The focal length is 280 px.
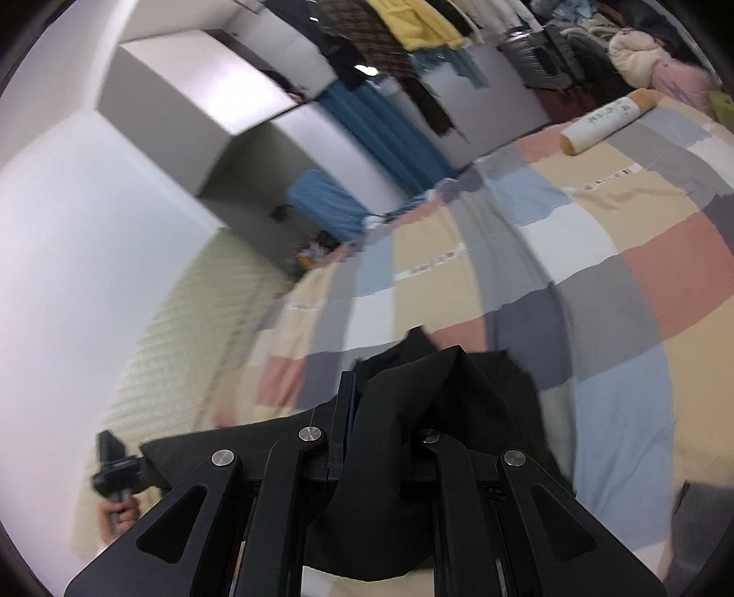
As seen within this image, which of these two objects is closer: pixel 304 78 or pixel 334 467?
pixel 334 467

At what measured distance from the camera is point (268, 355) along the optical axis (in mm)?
915

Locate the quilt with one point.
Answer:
[620,285]

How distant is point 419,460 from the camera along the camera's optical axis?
77 millimetres

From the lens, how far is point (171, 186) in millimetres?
1152

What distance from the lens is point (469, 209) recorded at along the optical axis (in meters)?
0.678

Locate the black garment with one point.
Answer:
[436, 395]

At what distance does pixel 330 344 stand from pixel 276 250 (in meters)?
0.915

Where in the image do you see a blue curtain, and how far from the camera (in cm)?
(381, 133), 178.9 cm

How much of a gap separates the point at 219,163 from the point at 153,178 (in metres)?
0.449

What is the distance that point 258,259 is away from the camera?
1.355 m

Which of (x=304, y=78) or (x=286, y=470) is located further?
(x=304, y=78)

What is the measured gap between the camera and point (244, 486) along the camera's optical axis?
6.3cm

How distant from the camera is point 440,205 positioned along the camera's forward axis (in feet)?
2.670

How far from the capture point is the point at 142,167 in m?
1.049

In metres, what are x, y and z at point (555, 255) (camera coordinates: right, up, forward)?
(0.336, 0.088, 0.407)

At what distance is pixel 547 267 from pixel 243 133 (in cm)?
130.1

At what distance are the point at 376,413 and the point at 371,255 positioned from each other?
2.881ft

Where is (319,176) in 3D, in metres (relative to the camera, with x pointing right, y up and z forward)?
(-0.225, 0.659, 1.322)

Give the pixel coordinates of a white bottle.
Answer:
(606,122)

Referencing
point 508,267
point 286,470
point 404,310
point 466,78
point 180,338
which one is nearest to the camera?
point 286,470
